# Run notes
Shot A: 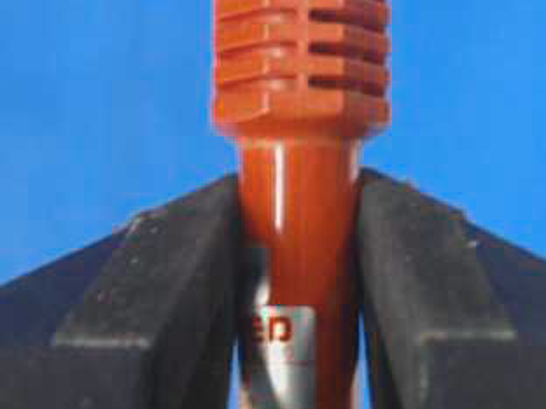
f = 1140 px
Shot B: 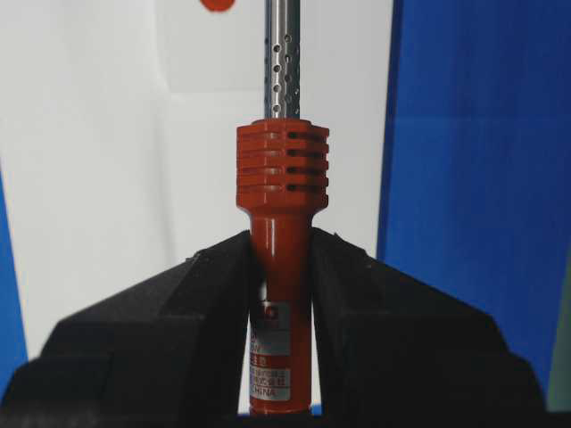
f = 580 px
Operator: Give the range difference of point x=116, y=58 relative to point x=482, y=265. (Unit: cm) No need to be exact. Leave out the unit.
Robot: -8
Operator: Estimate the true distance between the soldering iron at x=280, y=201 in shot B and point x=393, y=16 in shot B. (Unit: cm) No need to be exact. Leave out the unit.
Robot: 24
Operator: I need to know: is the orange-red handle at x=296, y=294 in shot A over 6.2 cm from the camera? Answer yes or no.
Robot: yes
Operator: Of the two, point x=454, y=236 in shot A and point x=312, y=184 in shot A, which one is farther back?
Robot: point x=312, y=184 in shot A
